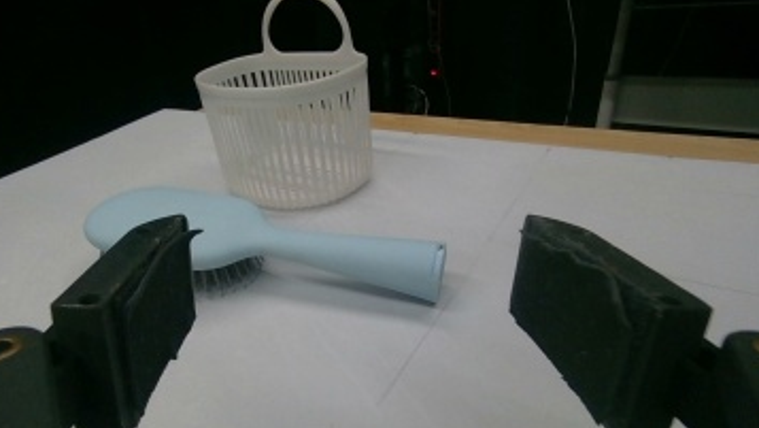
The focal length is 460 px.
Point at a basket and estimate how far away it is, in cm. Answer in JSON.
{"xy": [283, 99], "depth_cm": 28.8}
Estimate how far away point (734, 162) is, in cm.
30.6
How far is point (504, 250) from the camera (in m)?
0.265
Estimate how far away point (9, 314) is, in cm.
28.2
